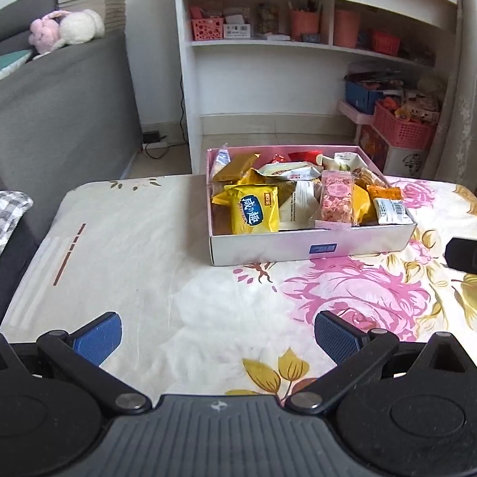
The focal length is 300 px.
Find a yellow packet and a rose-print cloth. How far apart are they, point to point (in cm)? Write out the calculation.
Yellow packet: pixel (254, 204), depth ≈ 32.8 cm
Rose-print cloth: pixel (125, 247), depth ≈ 36.1 cm
Difference across the image ≈ 16.4 cm
Depth difference = 36.1 - 32.8 = 3.3 cm
Total distance = √(difference across the image² + depth difference²) = √(16.4² + 3.3²) = 16.7 cm
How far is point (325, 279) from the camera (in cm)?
31.1
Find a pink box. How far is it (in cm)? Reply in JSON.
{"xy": [285, 245], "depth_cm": 31.4}
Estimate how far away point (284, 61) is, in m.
1.019
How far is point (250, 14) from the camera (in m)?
0.837
